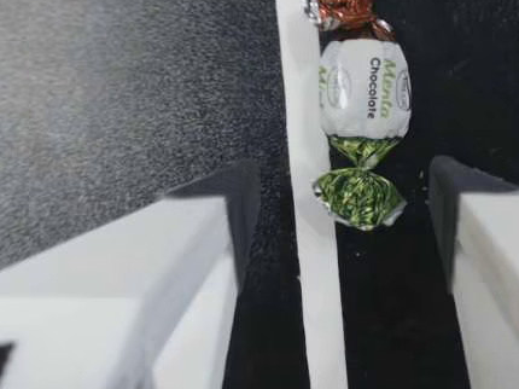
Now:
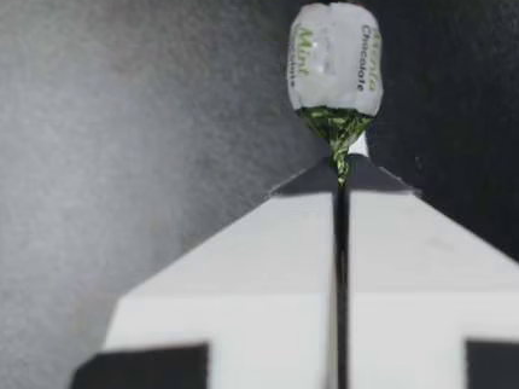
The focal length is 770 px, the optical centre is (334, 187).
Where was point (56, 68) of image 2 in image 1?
out of view
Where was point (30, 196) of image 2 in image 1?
out of view
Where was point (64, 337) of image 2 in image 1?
out of view
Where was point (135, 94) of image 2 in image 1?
out of view
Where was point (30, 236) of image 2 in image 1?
out of view
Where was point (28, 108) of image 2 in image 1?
out of view
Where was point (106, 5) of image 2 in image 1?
out of view
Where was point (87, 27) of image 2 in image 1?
out of view
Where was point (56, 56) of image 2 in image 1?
out of view
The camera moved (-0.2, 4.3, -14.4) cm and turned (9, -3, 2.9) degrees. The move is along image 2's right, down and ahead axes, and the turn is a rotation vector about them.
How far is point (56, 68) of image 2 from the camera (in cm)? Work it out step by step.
In image 1: out of view, so can't triangulate
Depth by eye: about 34.4 cm
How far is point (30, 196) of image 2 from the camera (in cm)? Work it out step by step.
In image 1: out of view, so can't triangulate
Depth by eye: about 34.2 cm
